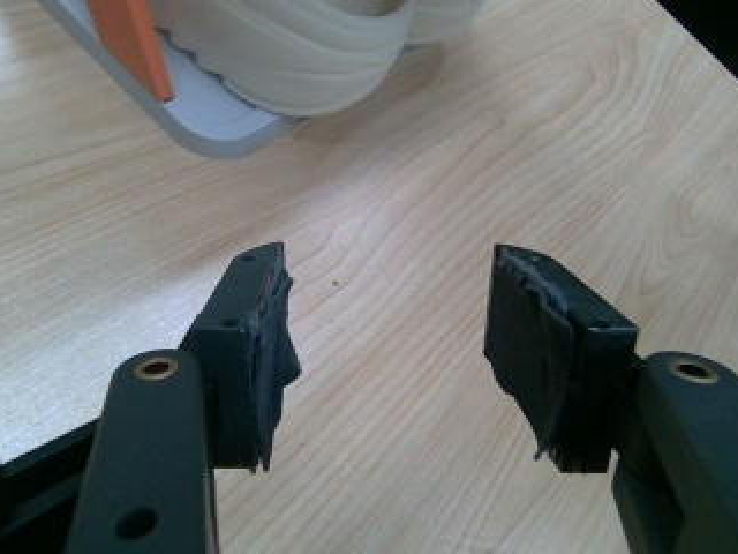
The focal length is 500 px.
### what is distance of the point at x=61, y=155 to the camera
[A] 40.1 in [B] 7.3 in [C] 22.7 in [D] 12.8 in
B

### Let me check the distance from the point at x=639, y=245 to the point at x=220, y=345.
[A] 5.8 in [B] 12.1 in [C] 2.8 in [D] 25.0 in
B

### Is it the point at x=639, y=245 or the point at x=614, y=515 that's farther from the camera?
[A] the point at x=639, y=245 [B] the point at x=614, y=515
A

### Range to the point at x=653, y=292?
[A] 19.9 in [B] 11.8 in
B

